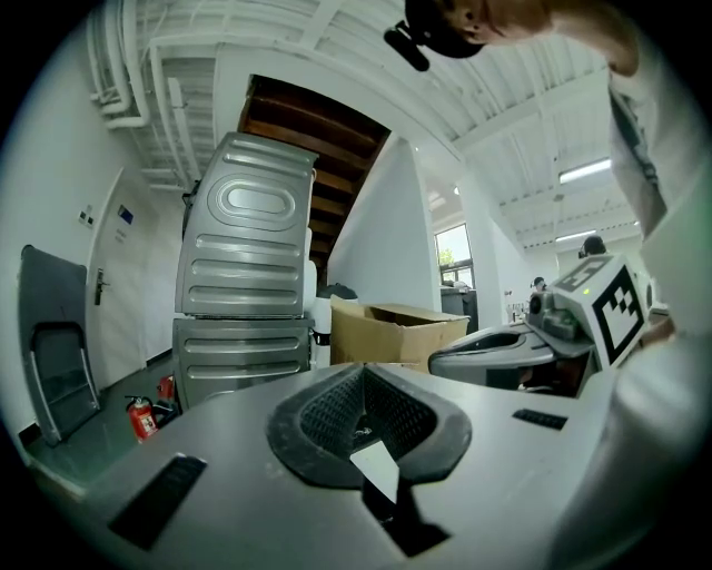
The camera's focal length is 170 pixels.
- What's the camera depth reading for the point at (476, 220)? In feet, please.
- 4.9ft.
- What's the camera depth reading for the point at (418, 332)? In feet, please.
- 1.9ft.
- What's the camera depth reading for the point at (470, 277)? In feet, please.
- 19.2ft.
- What's the camera depth reading for the point at (213, 322)? In feet, please.
- 1.5ft.
- What's the camera depth reading for the point at (330, 237)? In feet, please.
- 6.5ft.
- What's the camera depth reading for the point at (444, 196)? In feet, please.
- 12.1ft.
